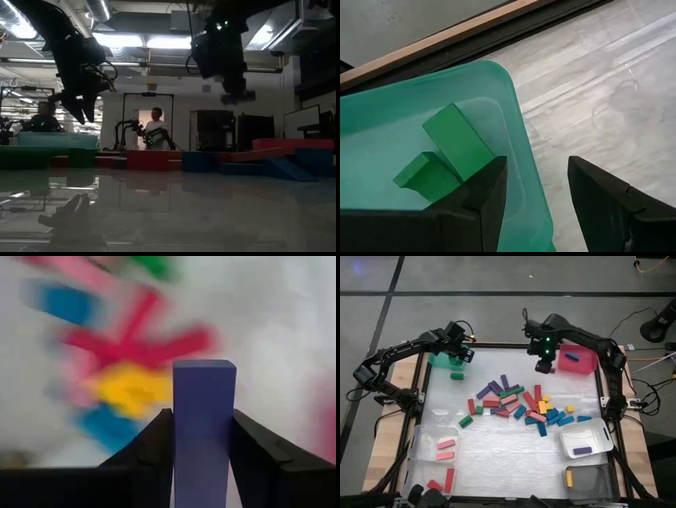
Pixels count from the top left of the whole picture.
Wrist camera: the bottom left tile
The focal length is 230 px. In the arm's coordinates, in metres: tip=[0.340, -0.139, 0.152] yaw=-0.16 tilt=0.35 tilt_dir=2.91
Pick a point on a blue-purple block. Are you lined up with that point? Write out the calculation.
Blue-purple block: at (204, 424)
Spot straight below the gripper: (198, 421)
Gap right in the picture ≈ 0.005 m
Gap up in the picture ≈ 0.006 m
Picture right, in the arm's axes = (cos(yaw), sin(yaw)) = (cos(-0.16), sin(-0.16)) = (0.987, -0.159)
Picture up, in the arm's axes = (-sin(yaw), cos(yaw)) = (0.159, 0.987)
Move = gap right · picture right + gap up · picture up = 0.005 · (0.987, -0.159) + 0.006 · (0.159, 0.987) = (0.006, 0.005) m
Goal = tip + move = (0.340, -0.139) + (0.006, 0.005) = (0.346, -0.134) m
Length of the move = √(0.006² + 0.005²) = 0.008 m
Lined up (within 0.02 m)? 0.008 < 0.02, so yes
